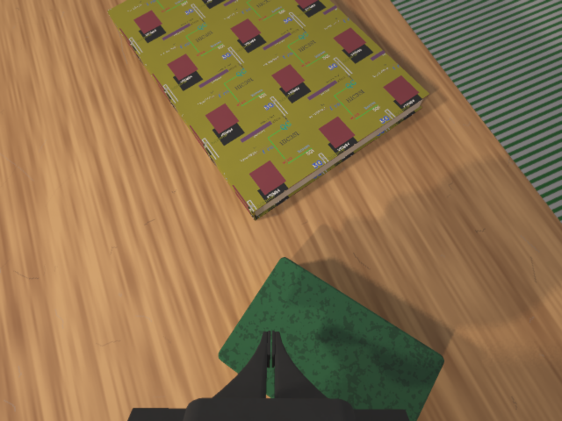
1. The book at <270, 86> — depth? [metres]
I'd say 0.260 m.
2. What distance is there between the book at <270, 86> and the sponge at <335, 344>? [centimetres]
Somewhere around 18.1 cm.
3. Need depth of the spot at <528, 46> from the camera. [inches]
Maybe 48.5 in.
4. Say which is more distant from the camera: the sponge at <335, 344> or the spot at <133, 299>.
The spot at <133, 299> is deeper.
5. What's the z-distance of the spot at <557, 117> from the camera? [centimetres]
Around 113.1 cm.
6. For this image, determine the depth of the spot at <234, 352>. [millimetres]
It's roughly 187 mm from the lens.
